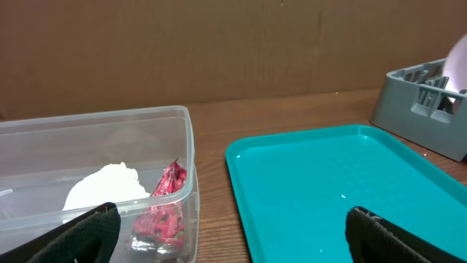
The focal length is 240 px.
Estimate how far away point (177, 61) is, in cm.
55.3
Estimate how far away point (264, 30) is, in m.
0.547
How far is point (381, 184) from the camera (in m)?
0.338
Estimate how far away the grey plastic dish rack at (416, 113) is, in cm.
45.6
